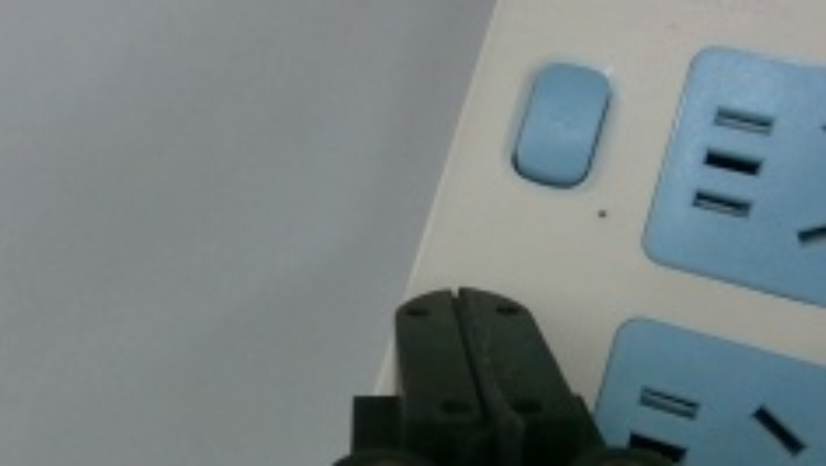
If the pale blue switch got shoved toward the power strip, would it move to the right from the camera's view? yes
Is the x-value of the power strip larger than that of the pale blue switch in the image? yes
